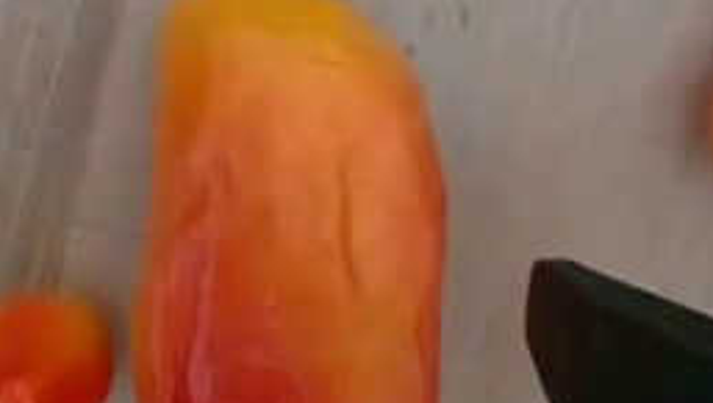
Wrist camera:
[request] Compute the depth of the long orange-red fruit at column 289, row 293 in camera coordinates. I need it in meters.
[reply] 0.148
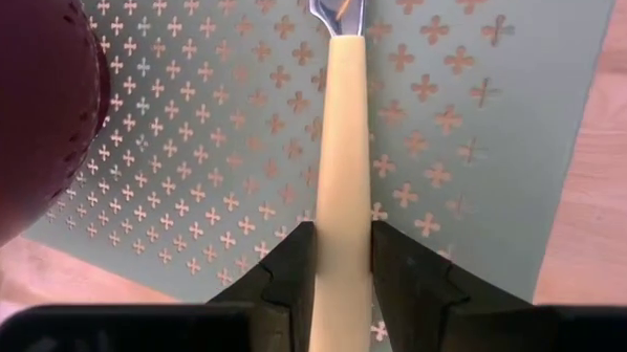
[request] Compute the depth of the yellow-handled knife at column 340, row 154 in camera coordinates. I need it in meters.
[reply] 0.104
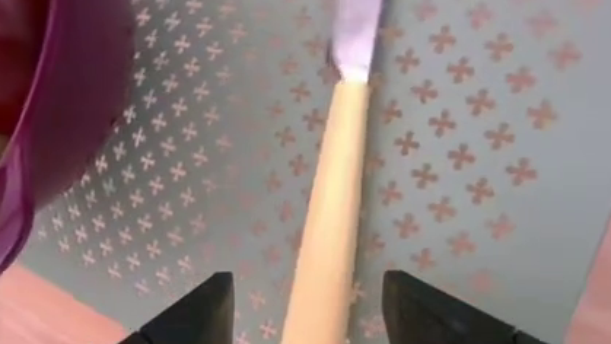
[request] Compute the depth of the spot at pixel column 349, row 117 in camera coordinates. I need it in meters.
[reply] 0.150
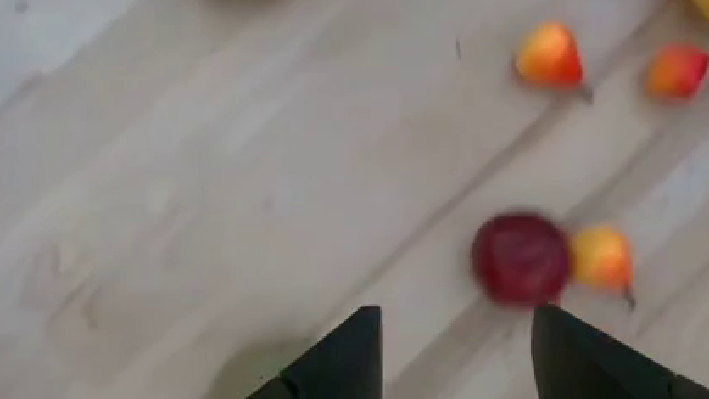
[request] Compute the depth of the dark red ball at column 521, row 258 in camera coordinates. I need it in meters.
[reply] 0.242
